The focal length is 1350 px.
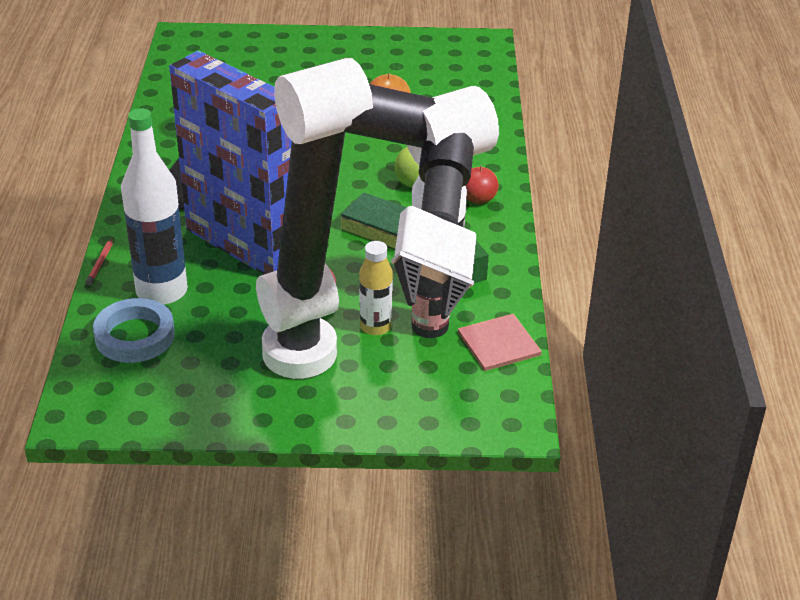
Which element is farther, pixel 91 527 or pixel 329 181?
pixel 91 527

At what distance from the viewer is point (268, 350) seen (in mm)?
1847

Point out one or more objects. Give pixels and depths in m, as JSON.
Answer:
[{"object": "box", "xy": [230, 158], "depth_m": 1.938}, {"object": "bottle", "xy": [375, 290], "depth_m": 1.874}]

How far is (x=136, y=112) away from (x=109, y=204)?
38.1 cm

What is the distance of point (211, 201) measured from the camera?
202.5 centimetres

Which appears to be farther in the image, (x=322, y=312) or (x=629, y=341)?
(x=629, y=341)

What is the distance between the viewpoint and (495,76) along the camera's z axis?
2492mm

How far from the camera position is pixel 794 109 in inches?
159.94

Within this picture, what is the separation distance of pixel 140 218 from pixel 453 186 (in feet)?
1.787

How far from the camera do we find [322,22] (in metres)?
4.440

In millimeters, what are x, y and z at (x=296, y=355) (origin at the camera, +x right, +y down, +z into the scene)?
(-141, 76, 1838)

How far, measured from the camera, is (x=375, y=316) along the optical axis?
190.4cm

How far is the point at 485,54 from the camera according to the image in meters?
2.554

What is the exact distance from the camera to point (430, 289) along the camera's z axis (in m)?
1.868

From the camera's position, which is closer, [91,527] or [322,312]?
[322,312]

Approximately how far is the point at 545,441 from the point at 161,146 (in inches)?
35.94

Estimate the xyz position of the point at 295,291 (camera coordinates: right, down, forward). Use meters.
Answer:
(-0.137, -0.011, 1.767)

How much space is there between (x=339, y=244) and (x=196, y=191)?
0.233 meters
